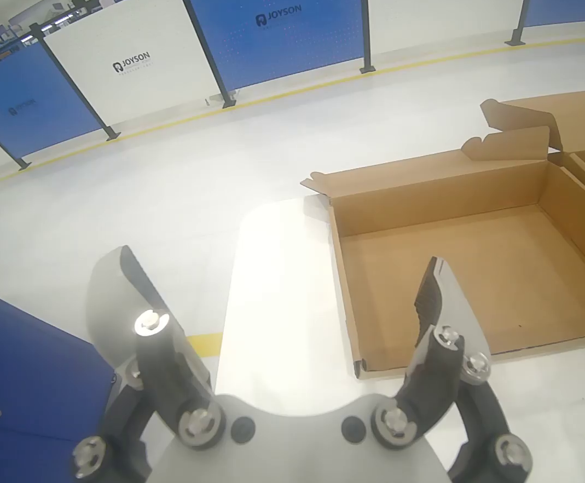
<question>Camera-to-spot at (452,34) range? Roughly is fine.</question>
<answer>It's roughly 2.4 meters from the lens.</answer>
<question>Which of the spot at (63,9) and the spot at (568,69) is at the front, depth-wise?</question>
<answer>That's the spot at (568,69).</answer>
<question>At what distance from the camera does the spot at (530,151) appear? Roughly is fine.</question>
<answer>0.3 meters or so.</answer>
